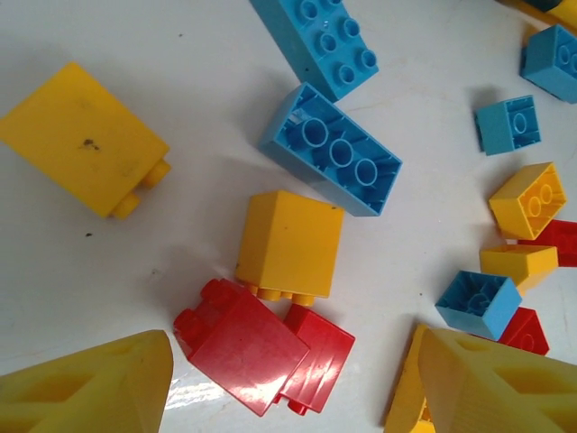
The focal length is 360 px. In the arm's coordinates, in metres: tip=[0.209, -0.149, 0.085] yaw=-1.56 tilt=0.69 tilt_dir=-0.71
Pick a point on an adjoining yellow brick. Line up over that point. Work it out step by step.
Adjoining yellow brick: pixel (290, 244)
Going straight down, the gripper lands at: (241, 317)
Error right in the image ~ 0.020 m
Error up in the image ~ 0.026 m
Image right, in the arm's axes = (cos(yaw), sin(yaw)) = (cos(-1.56), sin(-1.56)) = (0.011, -1.000)
Image up, in the arm's axes = (-sin(yaw), cos(yaw)) = (1.000, 0.011)
Move = error right * image right + error up * image up = 0.020 * (0.011, -1.000) + 0.026 * (1.000, 0.011) = (0.026, -0.020) m
Goal = tip + move = (0.209, -0.149) + (0.026, -0.020) = (0.235, -0.169) m
Distance to move = sqrt(0.026**2 + (-0.020)**2) = 0.033 m
Already lined up (within 0.02 m)? 0.033 >= 0.02, so no
